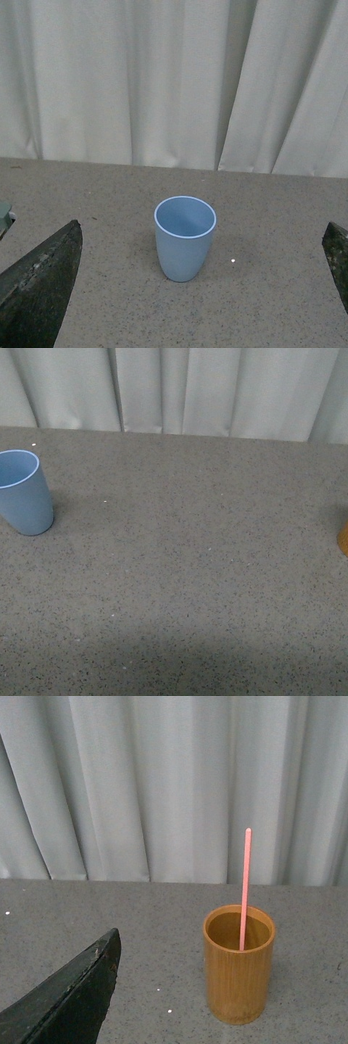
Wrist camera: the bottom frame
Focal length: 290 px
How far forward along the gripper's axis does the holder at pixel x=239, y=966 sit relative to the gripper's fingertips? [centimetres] 14.4 centimetres from the fingertips.
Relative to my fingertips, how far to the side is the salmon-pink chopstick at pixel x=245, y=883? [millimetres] 33 millimetres right to line up with the salmon-pink chopstick at pixel x=245, y=883.
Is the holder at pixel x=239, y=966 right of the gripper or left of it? It's right for the holder at pixel x=239, y=966.
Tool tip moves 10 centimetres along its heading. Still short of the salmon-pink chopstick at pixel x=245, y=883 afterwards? Yes
